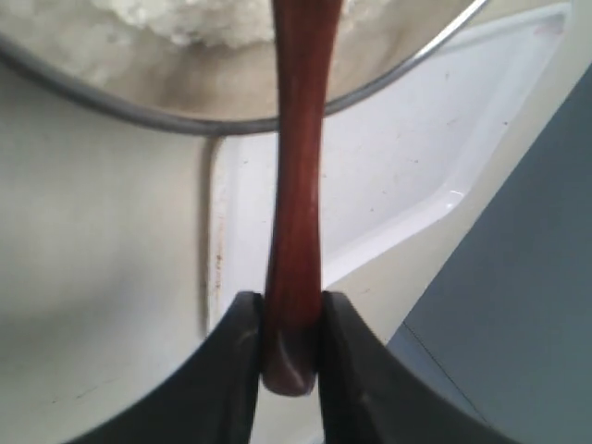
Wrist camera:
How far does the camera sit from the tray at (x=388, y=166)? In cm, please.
28.9 centimetres
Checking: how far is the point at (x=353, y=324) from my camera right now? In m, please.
0.097 metres
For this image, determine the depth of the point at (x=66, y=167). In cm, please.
14.5 centimetres
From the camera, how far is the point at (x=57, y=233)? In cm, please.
16.0 centimetres
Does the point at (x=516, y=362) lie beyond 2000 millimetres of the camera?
no
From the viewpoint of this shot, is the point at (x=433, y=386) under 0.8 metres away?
no
